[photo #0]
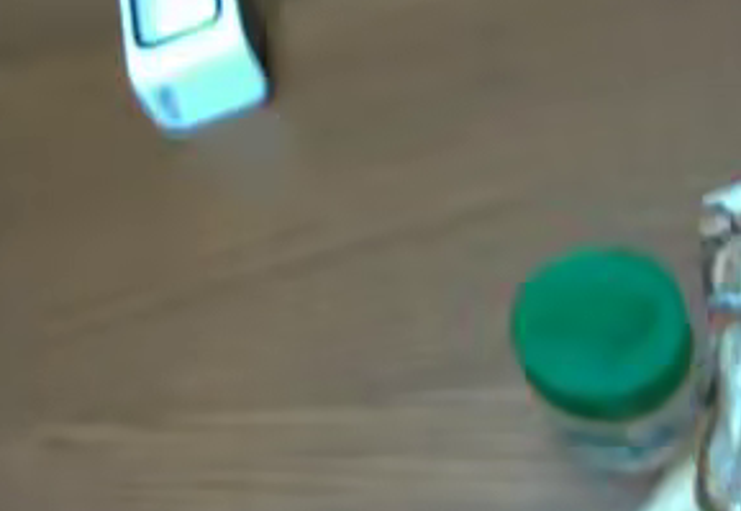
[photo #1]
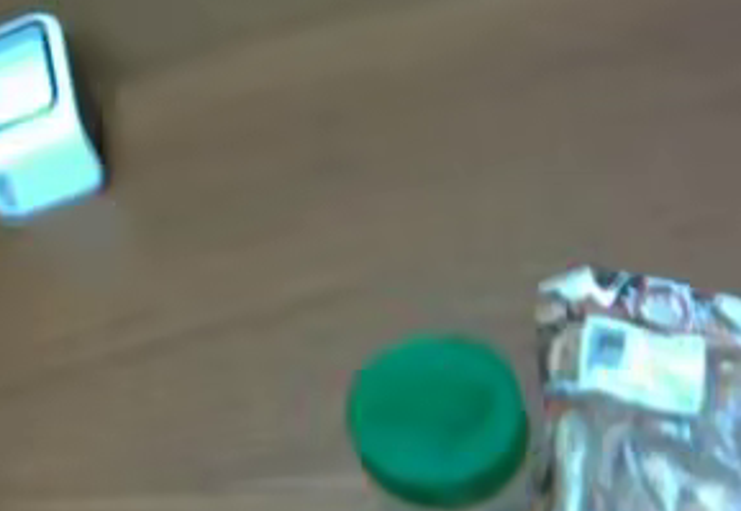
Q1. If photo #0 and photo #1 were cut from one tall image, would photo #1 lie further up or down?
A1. Up

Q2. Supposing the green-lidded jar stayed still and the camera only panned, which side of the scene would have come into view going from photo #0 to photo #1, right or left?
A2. Right

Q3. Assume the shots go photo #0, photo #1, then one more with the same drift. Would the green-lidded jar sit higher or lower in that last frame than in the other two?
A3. Lower

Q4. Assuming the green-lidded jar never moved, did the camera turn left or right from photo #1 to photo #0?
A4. Left

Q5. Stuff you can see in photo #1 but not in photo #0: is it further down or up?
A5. Up

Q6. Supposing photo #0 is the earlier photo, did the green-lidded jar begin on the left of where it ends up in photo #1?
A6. No

